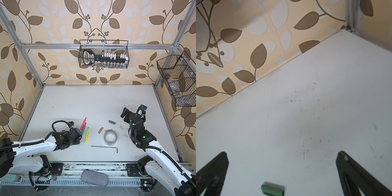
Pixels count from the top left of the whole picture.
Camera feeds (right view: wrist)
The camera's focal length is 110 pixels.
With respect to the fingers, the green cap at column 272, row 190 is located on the left.
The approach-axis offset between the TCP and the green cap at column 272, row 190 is 6.8 centimetres.
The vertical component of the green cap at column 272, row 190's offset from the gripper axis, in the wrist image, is 19.9 centimetres down.
